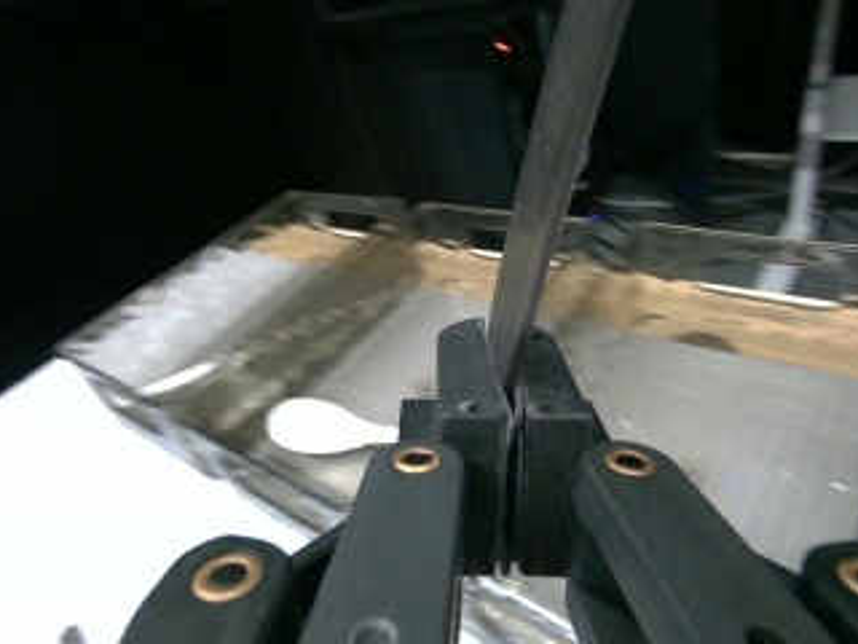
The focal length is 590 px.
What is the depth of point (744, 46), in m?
1.591
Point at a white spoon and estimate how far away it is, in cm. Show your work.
Pixel: (312, 425)
Edges: (332, 403), (332, 452)
Apparent size = 452 - 403 = 49 px
Actual size ≈ 3.5 cm
Distance from the camera = focal length × actual size / apparent size = 590 × 3.5 / 49 = 42.1 cm
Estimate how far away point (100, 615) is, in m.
0.339
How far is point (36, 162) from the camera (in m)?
0.855
